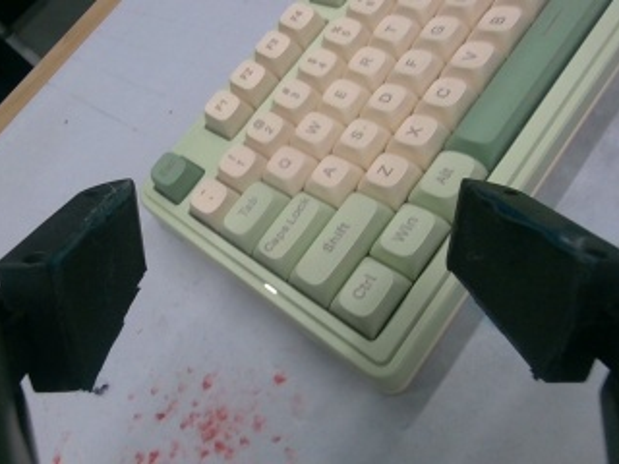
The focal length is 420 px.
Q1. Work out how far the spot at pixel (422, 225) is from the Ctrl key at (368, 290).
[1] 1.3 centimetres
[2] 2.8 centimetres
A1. 2

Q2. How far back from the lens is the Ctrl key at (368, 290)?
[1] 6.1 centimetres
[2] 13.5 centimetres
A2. 2

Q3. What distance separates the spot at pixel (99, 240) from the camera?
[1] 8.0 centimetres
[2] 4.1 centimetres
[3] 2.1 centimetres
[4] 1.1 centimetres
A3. 1

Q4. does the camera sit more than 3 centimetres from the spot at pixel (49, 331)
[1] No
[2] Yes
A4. 2

